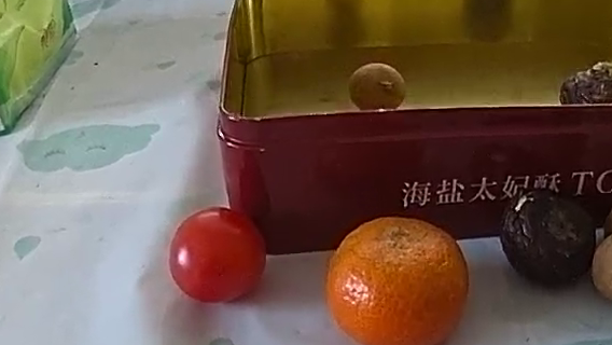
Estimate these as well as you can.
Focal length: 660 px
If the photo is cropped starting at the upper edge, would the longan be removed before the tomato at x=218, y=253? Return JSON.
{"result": "yes"}
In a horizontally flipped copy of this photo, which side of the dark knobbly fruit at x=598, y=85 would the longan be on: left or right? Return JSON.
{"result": "right"}
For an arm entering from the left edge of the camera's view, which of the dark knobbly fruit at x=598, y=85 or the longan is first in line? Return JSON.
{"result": "the longan"}
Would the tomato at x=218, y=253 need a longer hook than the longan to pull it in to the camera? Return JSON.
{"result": "no"}
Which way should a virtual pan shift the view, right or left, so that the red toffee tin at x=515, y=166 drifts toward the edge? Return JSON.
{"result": "left"}
